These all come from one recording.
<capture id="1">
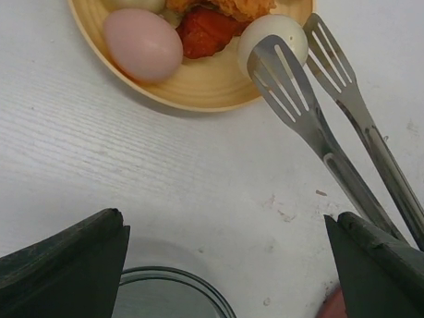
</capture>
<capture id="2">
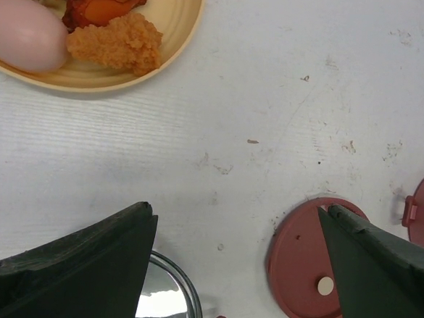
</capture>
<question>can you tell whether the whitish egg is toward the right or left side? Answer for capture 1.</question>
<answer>right</answer>
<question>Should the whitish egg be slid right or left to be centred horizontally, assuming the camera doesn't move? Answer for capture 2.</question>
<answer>right</answer>
